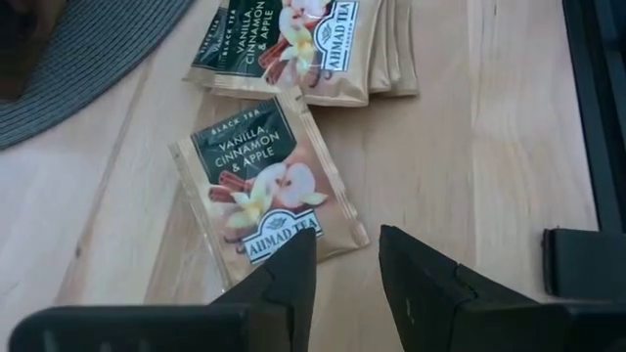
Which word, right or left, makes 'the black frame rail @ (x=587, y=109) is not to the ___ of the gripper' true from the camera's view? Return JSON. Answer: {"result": "left"}
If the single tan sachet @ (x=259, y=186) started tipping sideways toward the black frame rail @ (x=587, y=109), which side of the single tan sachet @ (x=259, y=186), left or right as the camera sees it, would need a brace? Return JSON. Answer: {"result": "right"}
